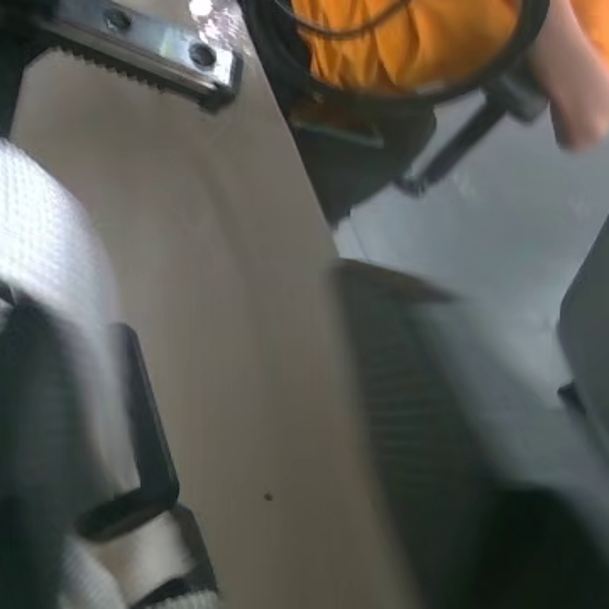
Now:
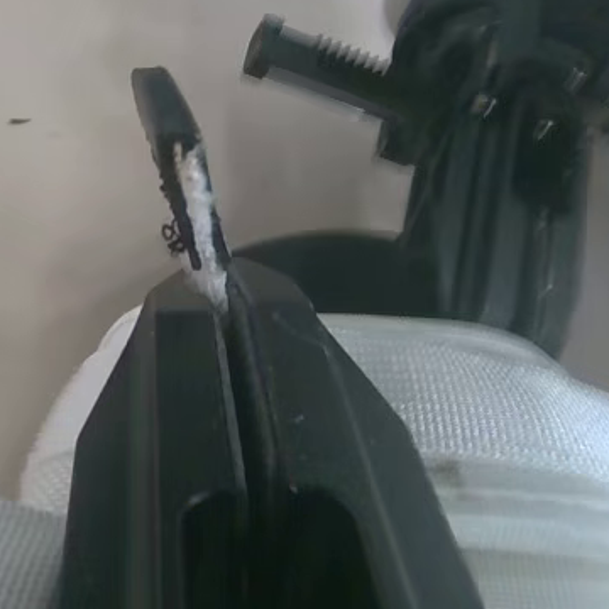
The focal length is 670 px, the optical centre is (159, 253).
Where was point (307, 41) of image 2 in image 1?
out of view
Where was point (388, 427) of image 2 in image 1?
on the gripper
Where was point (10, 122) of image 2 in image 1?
out of view
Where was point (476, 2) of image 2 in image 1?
out of view
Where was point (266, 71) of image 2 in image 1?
out of view
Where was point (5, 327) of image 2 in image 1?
out of view
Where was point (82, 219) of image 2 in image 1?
out of view
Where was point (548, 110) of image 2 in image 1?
out of view
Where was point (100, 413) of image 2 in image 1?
on the gripper
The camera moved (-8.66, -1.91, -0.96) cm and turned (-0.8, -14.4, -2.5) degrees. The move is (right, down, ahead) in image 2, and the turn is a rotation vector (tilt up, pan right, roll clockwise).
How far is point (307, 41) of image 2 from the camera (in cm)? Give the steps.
Match in image 1: out of view, so can't triangulate
Depth by eye ≈ 15.7 cm
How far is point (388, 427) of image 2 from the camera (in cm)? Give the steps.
Match in image 1: it moves with the camera, so can't triangulate
Depth by eye ≈ 6.4 cm
